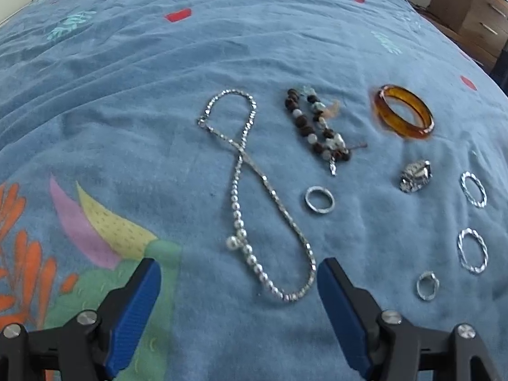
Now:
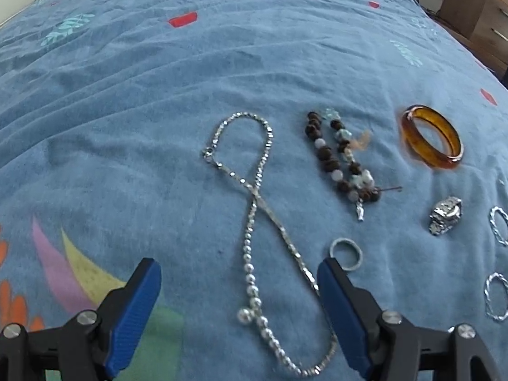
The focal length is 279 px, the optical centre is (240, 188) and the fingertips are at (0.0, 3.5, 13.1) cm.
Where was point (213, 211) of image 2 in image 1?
[206, 164]
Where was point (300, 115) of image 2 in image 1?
[281, 92]
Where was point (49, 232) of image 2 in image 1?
[65, 186]
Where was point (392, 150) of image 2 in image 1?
[364, 120]
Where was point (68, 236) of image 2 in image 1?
[82, 187]
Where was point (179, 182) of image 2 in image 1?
[177, 143]
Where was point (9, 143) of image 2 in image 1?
[26, 119]
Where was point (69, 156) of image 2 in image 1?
[81, 127]
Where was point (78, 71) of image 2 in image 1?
[86, 59]
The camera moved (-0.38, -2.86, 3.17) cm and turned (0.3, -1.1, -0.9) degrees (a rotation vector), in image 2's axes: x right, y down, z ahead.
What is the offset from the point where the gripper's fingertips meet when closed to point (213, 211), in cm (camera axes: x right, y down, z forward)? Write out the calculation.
Match in image 1: (206, 164)
Lens distortion: small
Corrected for the turn = (206, 164) rotated by (-0.3, 1.1, 0.9) degrees = (212, 165)
Parallax in y = 165 - 211 = -46 px
Pixels from centre = 165 - 188 = -23 px
Depth = (focal length * move down - pixels from centre * move ahead) / parallax = (279 * (-2.86) - (-23) * 3.17) / (-46) = (-797.94 - (-72.91)) / (-46) = -725.03 / (-46) = 15.8 cm
Right of the camera = (x - centre x) * depth / focal length = (213 - 240) * 15.8 / 279 = -1.5 cm
Down from the camera = (y - centre y) * depth / focal length = (211 - 188) * 15.8 / 279 = 1.3 cm
Offset = (right, down, depth) - fingertips = (-1.5, 1.3, 15.8) - (0.0, 3.5, 13.1) = (-1.5, -2.2, 2.7) cm
Between the fingers? no
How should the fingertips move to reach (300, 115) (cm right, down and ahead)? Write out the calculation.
Match in image 1: (281, 92)
Lens distortion: too large to triangulate
Depth: about 21.0 cm
Right of the camera: about 4.7 cm
Down from the camera: about -5.7 cm
Offset = (right, down, depth) - fingertips = (4.7, -5.7, 21.0) - (0.0, 3.5, 13.1) = (4.7, -9.2, 7.9) cm
Between the fingers? no
